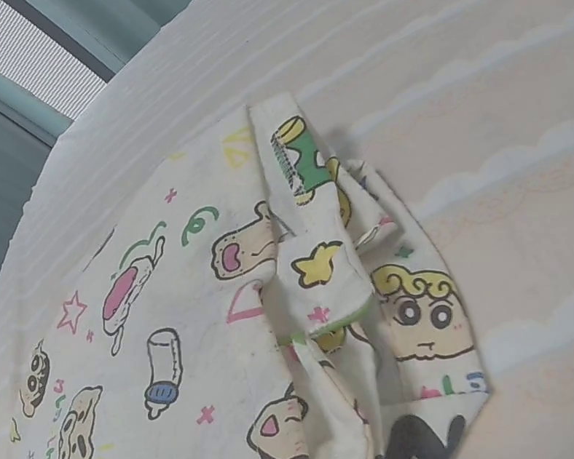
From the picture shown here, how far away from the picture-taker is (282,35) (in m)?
0.403

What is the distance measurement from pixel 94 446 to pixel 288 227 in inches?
5.02

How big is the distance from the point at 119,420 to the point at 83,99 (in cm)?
187.4

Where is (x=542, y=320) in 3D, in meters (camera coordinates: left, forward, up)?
(-0.085, 0.107, -0.026)

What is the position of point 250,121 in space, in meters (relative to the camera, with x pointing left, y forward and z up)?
(0.018, 0.192, 0.054)

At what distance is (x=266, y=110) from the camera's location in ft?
0.631

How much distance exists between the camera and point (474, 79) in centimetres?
19.3

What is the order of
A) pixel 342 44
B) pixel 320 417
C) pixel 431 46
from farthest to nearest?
pixel 342 44, pixel 431 46, pixel 320 417

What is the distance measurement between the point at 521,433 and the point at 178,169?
0.604 ft

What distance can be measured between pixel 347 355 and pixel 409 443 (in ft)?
0.113

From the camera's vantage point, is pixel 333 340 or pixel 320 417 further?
pixel 333 340

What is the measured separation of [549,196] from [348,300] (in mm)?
92

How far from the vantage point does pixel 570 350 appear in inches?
3.78

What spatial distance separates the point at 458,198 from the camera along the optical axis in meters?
0.157

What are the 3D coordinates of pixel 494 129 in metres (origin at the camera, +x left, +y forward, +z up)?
(-0.095, 0.167, 0.051)

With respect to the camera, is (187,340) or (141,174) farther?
(141,174)

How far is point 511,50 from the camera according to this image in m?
0.191

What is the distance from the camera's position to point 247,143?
0.183 metres

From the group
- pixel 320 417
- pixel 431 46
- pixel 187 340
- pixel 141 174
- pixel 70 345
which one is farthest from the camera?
pixel 141 174

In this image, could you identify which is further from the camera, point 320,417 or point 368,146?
point 368,146

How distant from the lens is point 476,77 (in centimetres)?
19.3

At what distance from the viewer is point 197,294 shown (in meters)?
0.146

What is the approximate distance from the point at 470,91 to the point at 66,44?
70.10 inches
